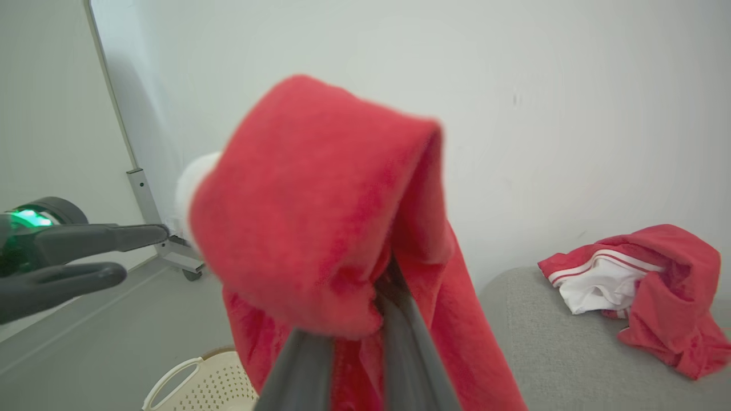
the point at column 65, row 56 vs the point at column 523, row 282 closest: the point at column 523, row 282
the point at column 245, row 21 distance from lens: 25.3 in
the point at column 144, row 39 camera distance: 31.1 in
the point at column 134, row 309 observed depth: 33.5 in
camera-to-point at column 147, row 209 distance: 35.0 in
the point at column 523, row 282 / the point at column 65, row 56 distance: 46.1 in
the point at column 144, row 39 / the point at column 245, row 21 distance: 15.9 in
